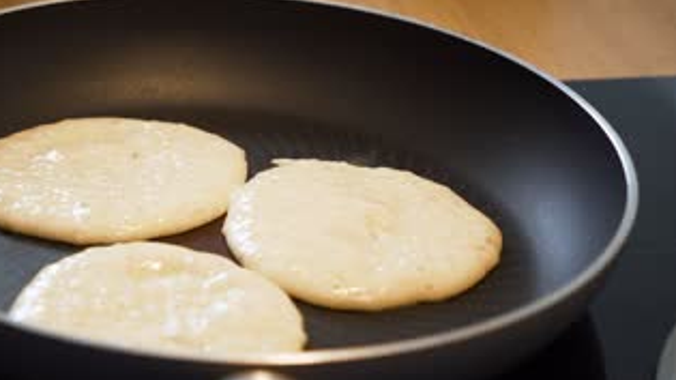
Find the distance between the pale batter pancake located at 162,301 and the camera. Reply in plain English.
Answer: Maybe 76.2cm.
Now find how far the surface at 374,239 is from the pale batter pancake located at 162,301. Reply in plain English.
Answer: I get 10.1cm.
What's the camera depth reading for the surface at 37,48? Reply in plain English.
Answer: Close to 91.2cm.
So is the surface at 612,344 further from the camera than 100cm, would you say?
Answer: no
What's the camera depth reading for the surface at 374,239? Reply in plain English.
Answer: I'd say 82.2cm.
What's the depth of the surface at 237,41 in this frame? Reply in plain English.
Answer: 93.4cm or so.
What's the length of the vector from the surface at 612,344 to the surface at 237,41? Reply in plain English.
Answer: About 24.1cm, straight-line.
